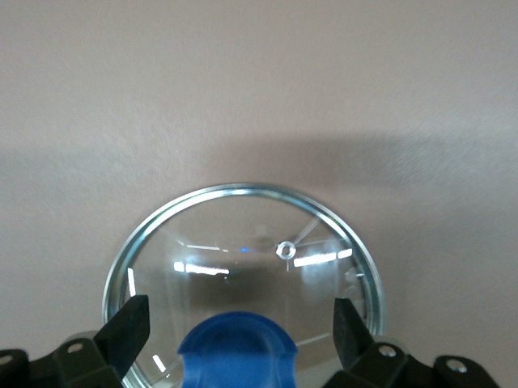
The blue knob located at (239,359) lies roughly 0.029 m from the fingertips.
